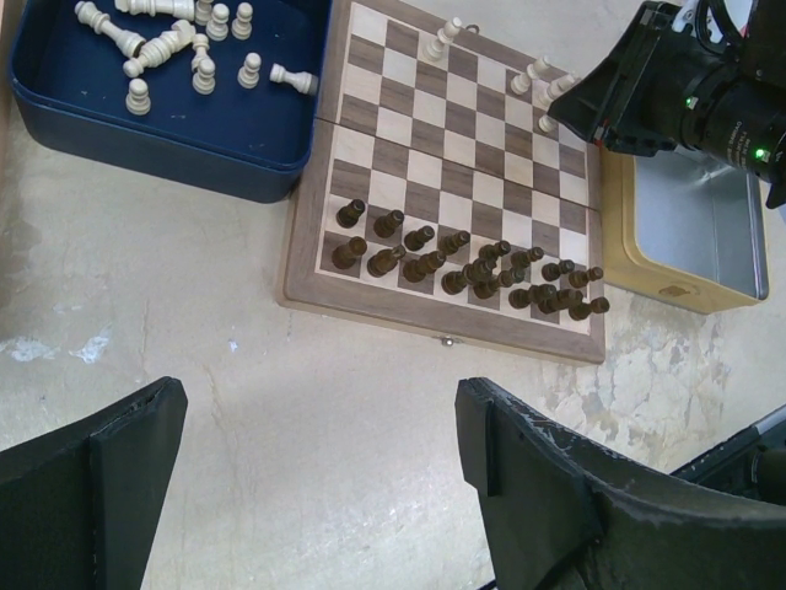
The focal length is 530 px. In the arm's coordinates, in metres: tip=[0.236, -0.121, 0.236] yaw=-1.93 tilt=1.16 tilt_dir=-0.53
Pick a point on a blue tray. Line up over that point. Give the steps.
Blue tray: at (160, 146)
Spot straight below the gripper: (218, 429)
Gap right in the image ≈ -0.056 m
Gap up in the image ≈ 0.169 m
Image right, in the arm's axes = (cos(yaw), sin(yaw)) = (cos(-1.93), sin(-1.93)) = (-0.352, -0.936)
Image up, in the arm's axes = (-sin(yaw), cos(yaw)) = (0.936, -0.352)
Move = gap right × image right + gap up × image up = -0.056 × (-0.352, -0.936) + 0.169 × (0.936, -0.352) = (0.178, -0.007) m
Goal = tip + move = (0.236, -0.121) + (0.178, -0.007) = (0.414, -0.128) m
Distance to move = √(0.178² + (-0.007)²) = 0.178 m
Lined up to begin with (within 0.02 m)? 0.178 ≥ 0.02, so no
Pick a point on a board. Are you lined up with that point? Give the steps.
Board: at (435, 148)
Spot straight below the gripper: (218, 429)
Gap right in the image ≈ 0.153 m
Gap up in the image ≈ 0.229 m
Image right, in the arm's axes = (cos(yaw), sin(yaw)) = (cos(-1.93), sin(-1.93)) = (-0.352, -0.936)
Image up, in the arm's axes = (-sin(yaw), cos(yaw)) = (0.936, -0.352)
Move = gap right × image right + gap up × image up = 0.153 × (-0.352, -0.936) + 0.229 × (0.936, -0.352) = (0.160, -0.224) m
Goal = tip + move = (0.236, -0.121) + (0.160, -0.224) = (0.396, -0.345) m
Distance to move = √(0.160² + (-0.224)²) = 0.275 m
Lined up (within 0.02 m)? 0.275 ≥ 0.02, so no
